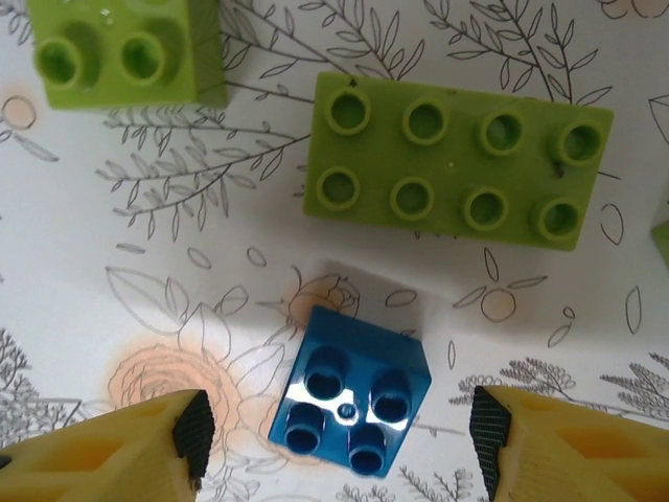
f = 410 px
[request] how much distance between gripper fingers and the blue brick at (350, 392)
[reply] That's about 0.4 centimetres.
